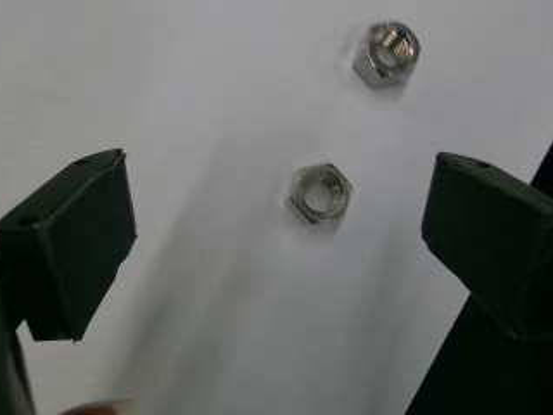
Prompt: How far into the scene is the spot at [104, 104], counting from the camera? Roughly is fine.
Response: 14 cm

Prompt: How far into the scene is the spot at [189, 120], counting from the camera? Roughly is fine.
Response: 14 cm

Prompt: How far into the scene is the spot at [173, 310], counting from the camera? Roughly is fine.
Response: 14 cm

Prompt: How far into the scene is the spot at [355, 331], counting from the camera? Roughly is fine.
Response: 14 cm

